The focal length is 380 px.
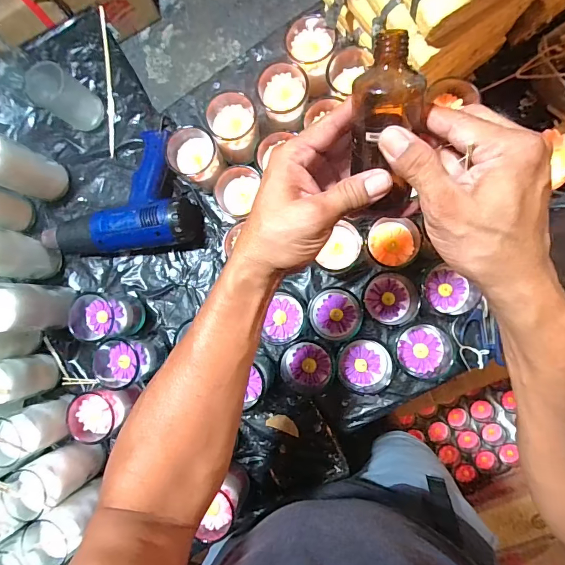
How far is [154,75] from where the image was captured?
1.434 metres

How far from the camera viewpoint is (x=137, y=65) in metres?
1.410

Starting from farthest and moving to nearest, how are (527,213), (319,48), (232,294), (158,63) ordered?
(158,63) > (319,48) > (232,294) > (527,213)

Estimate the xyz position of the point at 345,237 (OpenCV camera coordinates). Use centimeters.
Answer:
(8.5, -6.1, 50.8)

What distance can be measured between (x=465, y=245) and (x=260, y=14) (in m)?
1.404

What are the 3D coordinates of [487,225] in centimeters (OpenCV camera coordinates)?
(12.3, -3.4, 22.5)

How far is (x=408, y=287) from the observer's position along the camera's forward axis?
502 millimetres

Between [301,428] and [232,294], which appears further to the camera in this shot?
[301,428]

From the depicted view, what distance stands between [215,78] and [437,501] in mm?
697

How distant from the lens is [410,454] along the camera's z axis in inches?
24.54

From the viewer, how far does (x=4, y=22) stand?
1.221 metres

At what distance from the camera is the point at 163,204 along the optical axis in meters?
0.542

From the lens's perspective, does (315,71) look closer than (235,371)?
No

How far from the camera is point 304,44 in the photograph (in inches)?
20.33

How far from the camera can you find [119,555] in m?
0.241

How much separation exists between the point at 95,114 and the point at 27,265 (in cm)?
27.8

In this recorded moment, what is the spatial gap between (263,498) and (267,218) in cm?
46.3

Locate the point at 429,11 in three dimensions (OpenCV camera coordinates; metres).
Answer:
(0.146, -0.269, 0.373)

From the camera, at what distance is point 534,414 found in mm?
276

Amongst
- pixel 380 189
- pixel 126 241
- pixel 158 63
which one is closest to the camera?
pixel 380 189

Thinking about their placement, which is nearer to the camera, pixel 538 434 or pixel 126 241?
pixel 538 434

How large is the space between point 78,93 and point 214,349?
0.559 m

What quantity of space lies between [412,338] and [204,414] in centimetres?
30.3
